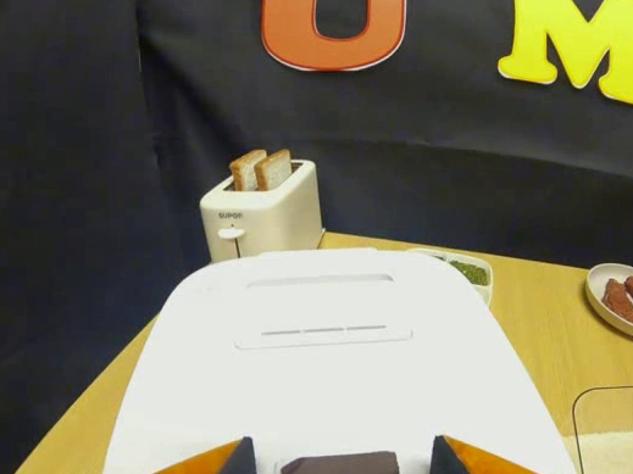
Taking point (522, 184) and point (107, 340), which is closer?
point (522, 184)

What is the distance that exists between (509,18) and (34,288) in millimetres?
999

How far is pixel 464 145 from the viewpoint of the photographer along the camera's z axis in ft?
2.058

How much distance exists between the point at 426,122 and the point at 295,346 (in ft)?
1.799

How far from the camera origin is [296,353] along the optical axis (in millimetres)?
215

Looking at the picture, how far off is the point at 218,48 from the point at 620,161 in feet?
2.615

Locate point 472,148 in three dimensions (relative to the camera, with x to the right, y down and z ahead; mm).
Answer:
(265, -182, 623)

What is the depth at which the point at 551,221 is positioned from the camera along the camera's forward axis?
2.069 feet

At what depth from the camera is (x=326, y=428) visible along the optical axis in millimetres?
166

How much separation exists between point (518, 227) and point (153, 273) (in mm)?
764

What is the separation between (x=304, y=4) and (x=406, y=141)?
364 mm

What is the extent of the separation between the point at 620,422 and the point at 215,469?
40.8 cm

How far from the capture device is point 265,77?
0.678 m

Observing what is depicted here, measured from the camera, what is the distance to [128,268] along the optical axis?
0.755 meters

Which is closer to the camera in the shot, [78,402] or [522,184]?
[78,402]

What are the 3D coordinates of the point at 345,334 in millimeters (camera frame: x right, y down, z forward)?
(17, 67, 229)

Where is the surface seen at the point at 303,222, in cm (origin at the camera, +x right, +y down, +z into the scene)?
(-2.0, -2.4, 55.9)

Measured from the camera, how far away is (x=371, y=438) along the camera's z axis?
0.158 meters

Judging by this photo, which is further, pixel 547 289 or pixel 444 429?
pixel 547 289

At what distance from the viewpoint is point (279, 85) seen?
679 mm

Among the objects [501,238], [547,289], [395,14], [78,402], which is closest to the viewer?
[78,402]

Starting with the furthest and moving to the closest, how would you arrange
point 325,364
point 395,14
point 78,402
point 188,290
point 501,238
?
1. point 501,238
2. point 395,14
3. point 78,402
4. point 188,290
5. point 325,364

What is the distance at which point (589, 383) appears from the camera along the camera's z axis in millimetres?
332
